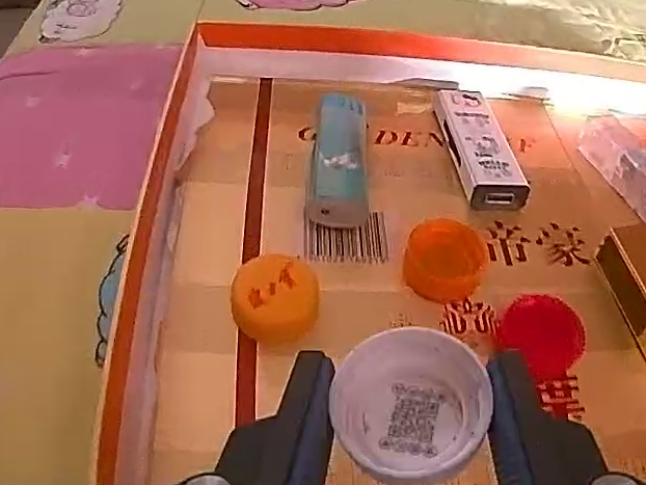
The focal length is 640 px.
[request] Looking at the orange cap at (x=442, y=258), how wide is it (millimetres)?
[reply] 30 mm
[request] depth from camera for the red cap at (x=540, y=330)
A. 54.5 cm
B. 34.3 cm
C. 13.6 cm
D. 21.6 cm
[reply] D. 21.6 cm
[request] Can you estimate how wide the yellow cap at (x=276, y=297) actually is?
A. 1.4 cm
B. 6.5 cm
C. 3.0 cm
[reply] C. 3.0 cm
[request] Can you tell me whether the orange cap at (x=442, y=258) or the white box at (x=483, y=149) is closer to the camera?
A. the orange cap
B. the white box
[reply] A. the orange cap
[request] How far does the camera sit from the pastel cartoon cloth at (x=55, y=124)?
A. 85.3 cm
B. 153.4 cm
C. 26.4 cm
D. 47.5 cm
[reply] C. 26.4 cm
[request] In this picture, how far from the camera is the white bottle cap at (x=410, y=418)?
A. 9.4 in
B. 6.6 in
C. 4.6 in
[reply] C. 4.6 in
